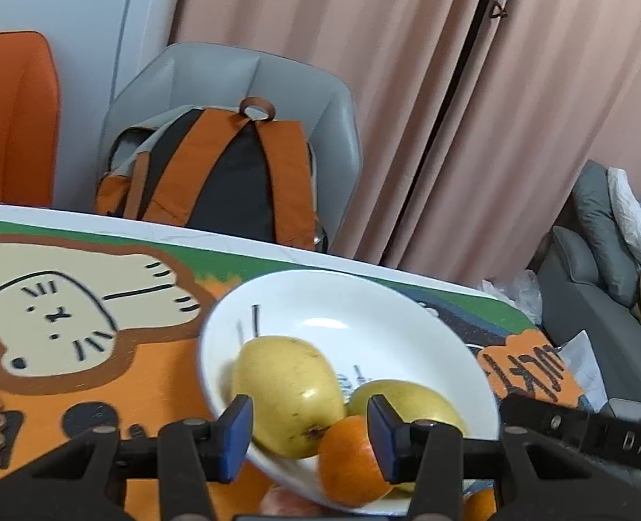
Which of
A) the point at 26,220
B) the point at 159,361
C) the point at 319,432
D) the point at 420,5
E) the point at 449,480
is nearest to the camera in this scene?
the point at 449,480

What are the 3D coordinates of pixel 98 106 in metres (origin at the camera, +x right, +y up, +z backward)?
(-0.507, 0.370, -0.811)

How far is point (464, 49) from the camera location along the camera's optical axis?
51.51 inches

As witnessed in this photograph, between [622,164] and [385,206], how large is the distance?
1411 millimetres

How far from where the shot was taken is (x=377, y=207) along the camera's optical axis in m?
1.613

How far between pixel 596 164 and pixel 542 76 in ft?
2.224

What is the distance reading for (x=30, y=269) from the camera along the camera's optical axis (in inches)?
11.19

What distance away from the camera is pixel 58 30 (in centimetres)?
68.5

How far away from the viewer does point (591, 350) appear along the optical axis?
1.373 m

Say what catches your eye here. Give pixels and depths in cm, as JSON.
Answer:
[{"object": "orange backpack", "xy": [228, 174], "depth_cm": 61.1}, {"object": "white plate", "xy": [372, 313], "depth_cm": 32.9}]

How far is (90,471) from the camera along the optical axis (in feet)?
0.222

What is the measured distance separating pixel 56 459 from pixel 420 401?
0.176 m

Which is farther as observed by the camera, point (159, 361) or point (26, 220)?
point (26, 220)

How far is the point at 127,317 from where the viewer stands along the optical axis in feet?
0.916

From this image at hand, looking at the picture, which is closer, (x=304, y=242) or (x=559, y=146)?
(x=304, y=242)

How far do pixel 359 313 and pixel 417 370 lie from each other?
0.211 ft

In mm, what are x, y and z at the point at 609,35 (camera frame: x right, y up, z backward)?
(1248, 1022, -1266)

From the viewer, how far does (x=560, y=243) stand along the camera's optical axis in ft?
5.751
